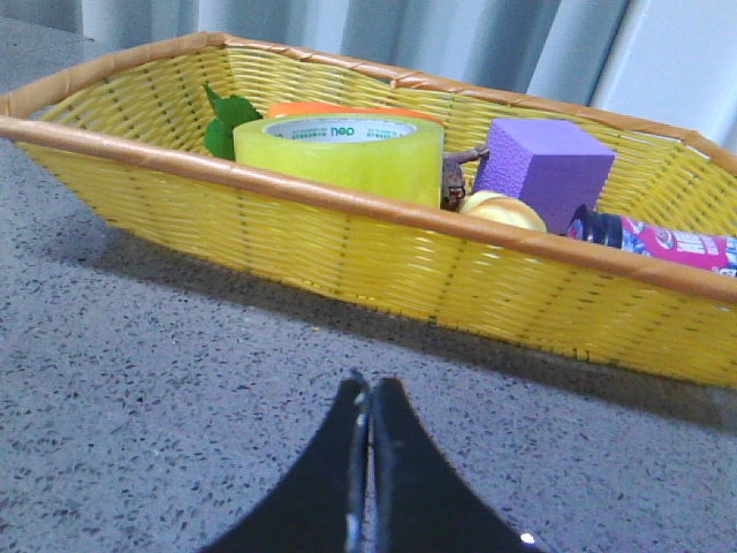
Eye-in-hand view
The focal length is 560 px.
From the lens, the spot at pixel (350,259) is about 23.7 cm away.
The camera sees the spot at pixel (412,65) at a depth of 63.6 cm.
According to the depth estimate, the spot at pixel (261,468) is 18.3 cm from the camera.
